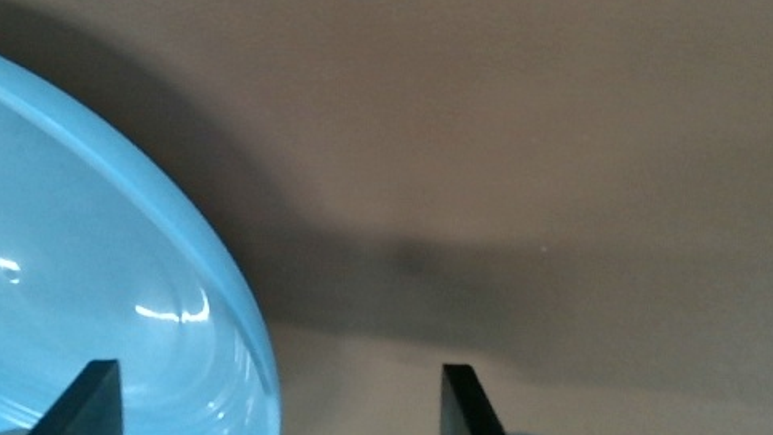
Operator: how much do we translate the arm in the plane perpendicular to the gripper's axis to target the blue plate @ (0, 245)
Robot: That's 87 mm to the left and 31 mm up.
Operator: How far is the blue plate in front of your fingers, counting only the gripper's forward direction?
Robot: About 25 mm.
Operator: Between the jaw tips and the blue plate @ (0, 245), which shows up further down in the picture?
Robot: The jaw tips are further down in the picture.
